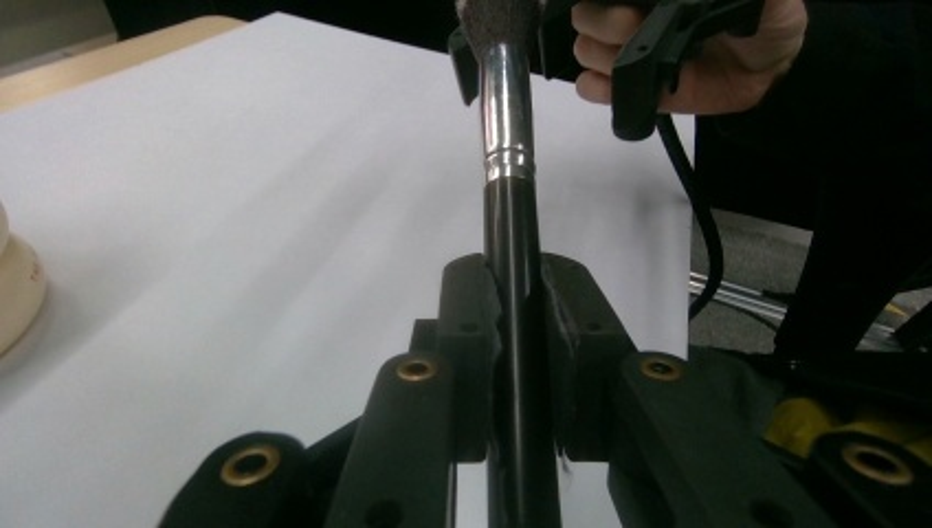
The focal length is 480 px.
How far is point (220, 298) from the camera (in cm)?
24.6
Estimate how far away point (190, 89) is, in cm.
40.9
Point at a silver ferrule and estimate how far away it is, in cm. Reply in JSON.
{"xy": [506, 71], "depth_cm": 11.3}
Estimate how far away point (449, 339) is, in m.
0.07
